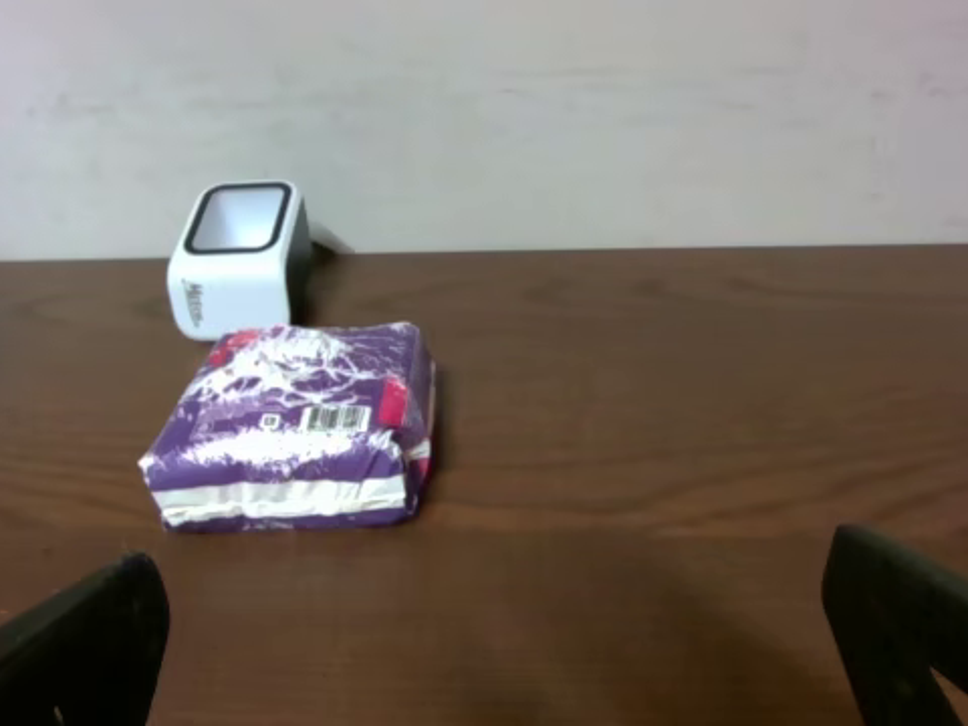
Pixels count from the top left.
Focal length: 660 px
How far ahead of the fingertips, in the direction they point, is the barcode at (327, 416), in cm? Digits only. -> 20.0
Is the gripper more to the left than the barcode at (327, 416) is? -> nope
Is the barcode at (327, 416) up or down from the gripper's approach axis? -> down
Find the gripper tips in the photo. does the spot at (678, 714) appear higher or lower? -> lower
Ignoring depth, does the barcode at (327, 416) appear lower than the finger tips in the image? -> nope
